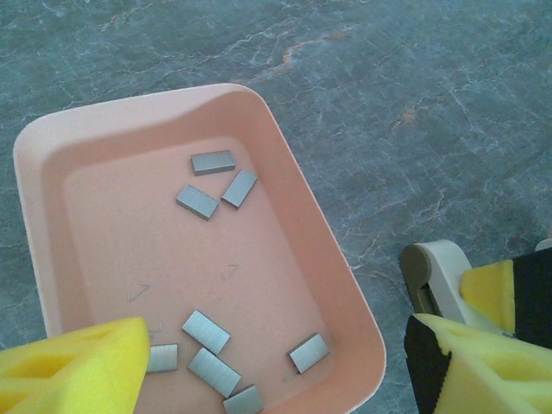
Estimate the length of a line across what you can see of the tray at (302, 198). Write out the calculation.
Actual size ≈ 13.2 cm
Opposite edges: (39, 295), (334, 236)
Size in the image = √((334 - 39)² + (295 - 236)²) = 301 px
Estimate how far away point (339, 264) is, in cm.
17.2
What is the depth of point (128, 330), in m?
0.083
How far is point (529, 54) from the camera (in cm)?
36.5
